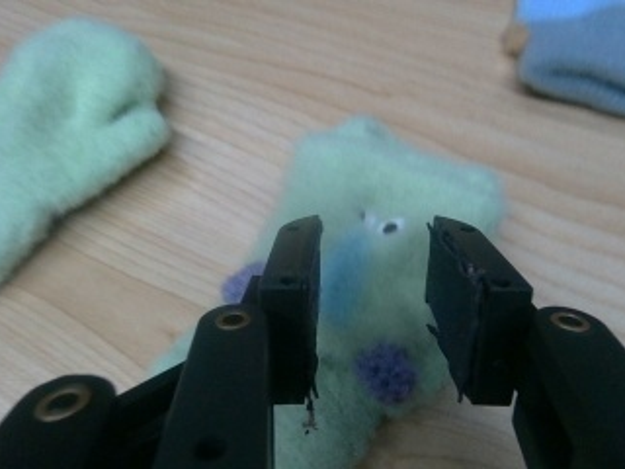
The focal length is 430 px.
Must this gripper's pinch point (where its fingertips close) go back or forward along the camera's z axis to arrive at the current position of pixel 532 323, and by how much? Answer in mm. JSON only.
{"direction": "back", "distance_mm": 47}

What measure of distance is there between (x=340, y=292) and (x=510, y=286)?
0.05 metres

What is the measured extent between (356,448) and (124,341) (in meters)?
0.08

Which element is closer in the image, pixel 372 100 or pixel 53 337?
pixel 53 337

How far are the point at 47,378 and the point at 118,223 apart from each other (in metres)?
0.06

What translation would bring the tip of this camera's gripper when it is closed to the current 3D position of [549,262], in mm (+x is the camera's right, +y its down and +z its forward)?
(66, 3, 27)

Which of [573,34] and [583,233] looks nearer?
[583,233]

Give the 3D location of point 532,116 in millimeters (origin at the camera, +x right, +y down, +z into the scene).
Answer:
(92, -49, 171)

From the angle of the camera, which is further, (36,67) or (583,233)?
(36,67)

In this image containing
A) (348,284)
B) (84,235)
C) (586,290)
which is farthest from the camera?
(84,235)

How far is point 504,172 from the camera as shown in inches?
6.24

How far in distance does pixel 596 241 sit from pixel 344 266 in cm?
9.5

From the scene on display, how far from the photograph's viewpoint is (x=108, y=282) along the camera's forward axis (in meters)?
0.15

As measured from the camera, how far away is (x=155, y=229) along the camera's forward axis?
157 millimetres

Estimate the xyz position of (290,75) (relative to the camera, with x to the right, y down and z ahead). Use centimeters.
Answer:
(-1.0, -7.2, 19.3)

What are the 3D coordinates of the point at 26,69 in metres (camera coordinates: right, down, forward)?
(-0.113, -0.066, 0.173)

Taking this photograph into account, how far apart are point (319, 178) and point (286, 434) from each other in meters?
0.07

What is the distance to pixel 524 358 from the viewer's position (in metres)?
0.07

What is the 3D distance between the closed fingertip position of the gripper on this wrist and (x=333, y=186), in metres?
0.02

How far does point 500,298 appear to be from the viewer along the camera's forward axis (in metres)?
0.07

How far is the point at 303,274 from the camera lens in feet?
0.24

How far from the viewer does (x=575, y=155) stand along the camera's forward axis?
0.526 feet

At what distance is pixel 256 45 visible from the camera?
0.673 ft

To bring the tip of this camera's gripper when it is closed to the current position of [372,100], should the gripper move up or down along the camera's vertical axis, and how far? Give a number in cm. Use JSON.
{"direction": "up", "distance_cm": 6.4}

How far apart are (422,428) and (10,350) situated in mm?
130

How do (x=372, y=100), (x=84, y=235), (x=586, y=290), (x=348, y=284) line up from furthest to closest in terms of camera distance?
(x=372, y=100), (x=84, y=235), (x=586, y=290), (x=348, y=284)

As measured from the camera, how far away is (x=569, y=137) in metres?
0.17
